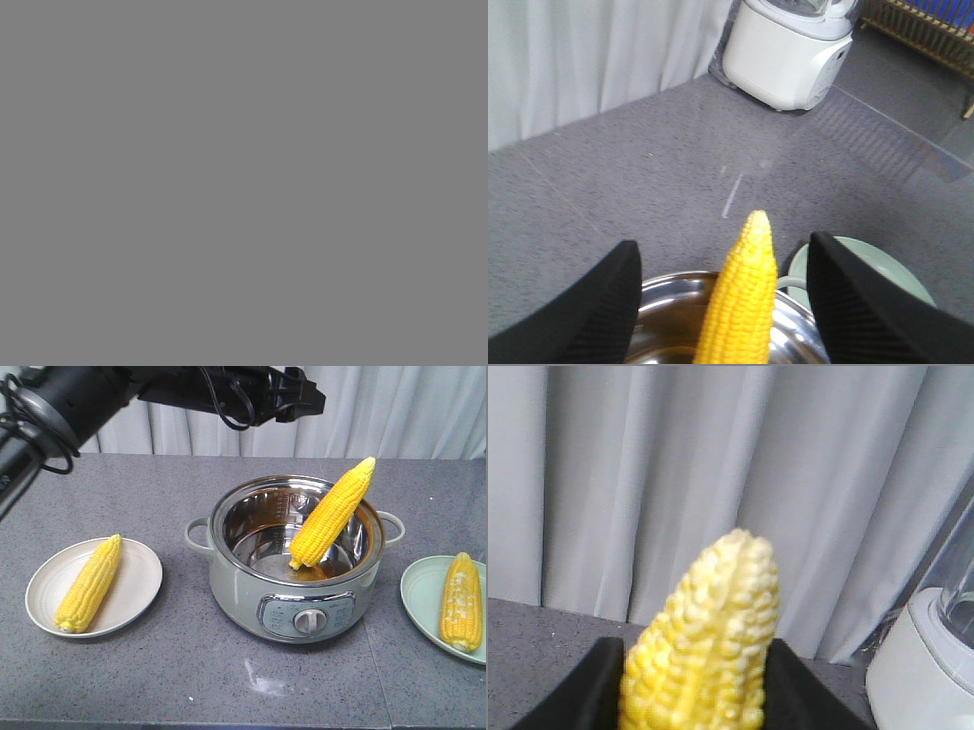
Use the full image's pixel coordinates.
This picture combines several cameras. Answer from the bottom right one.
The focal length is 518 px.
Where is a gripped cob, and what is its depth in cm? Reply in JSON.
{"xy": [697, 648], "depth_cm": 10.2}
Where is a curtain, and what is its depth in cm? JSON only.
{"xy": [513, 438], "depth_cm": 60.1}
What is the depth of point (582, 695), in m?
0.088
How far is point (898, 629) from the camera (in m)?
0.619
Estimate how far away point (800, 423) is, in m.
0.598
